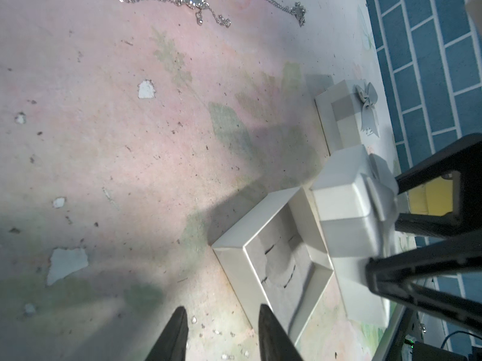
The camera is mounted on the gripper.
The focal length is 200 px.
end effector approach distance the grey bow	192 millimeters
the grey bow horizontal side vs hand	right
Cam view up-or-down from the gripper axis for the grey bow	up
